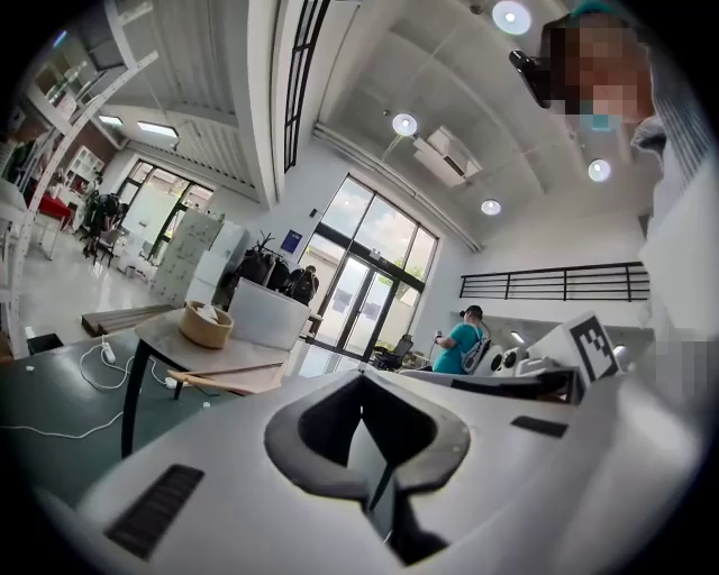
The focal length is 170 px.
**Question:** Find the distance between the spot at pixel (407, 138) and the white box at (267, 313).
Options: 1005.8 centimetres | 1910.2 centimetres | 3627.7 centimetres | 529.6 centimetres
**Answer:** 529.6 centimetres

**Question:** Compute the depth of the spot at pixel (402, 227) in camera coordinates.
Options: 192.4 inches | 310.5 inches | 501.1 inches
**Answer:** 192.4 inches

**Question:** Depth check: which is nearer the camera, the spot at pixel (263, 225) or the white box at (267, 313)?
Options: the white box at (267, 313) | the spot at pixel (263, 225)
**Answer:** the white box at (267, 313)

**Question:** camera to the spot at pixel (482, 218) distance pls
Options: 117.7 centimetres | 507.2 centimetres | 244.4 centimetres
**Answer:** 507.2 centimetres

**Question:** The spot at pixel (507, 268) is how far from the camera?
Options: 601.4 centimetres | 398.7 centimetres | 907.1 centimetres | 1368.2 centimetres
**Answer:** 398.7 centimetres

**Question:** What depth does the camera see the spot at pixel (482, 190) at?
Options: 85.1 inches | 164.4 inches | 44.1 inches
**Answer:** 164.4 inches

